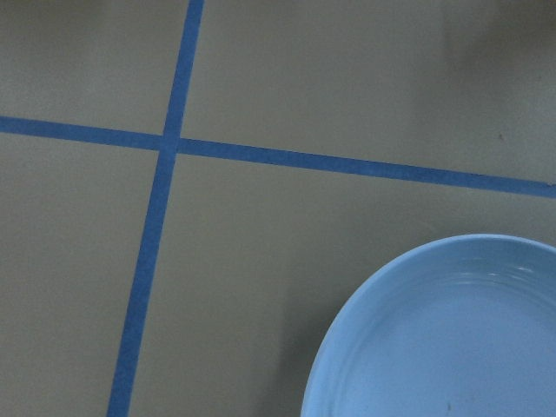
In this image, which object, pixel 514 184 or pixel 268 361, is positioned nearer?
pixel 268 361

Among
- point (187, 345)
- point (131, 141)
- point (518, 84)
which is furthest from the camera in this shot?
point (518, 84)

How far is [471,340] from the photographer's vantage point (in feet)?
0.709

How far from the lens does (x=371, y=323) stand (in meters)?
0.208

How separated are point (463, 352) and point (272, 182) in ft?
0.455

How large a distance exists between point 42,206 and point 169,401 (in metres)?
0.125

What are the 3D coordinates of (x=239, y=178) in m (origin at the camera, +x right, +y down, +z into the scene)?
(-0.023, -0.019, 0.234)

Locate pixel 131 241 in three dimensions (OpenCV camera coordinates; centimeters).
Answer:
(-8.0, 1.6, 21.9)

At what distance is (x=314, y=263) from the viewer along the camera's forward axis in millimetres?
224

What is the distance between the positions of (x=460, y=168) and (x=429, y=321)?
96mm

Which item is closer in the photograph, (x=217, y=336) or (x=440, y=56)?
(x=217, y=336)

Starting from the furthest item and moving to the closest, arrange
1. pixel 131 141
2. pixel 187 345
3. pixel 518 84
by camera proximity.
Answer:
pixel 518 84
pixel 131 141
pixel 187 345

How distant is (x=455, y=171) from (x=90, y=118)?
221mm

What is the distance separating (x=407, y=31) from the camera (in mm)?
274

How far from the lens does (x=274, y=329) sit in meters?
0.213

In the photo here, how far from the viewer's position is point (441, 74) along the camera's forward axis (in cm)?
26.7

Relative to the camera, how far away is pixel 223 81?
0.251m

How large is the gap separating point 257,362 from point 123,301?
76 millimetres

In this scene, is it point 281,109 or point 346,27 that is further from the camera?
point 346,27

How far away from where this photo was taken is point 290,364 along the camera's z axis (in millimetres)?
209

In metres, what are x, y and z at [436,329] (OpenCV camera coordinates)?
(0.084, 0.063, 0.216)

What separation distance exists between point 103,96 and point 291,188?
0.410 ft

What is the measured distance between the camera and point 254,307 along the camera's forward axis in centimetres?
21.5
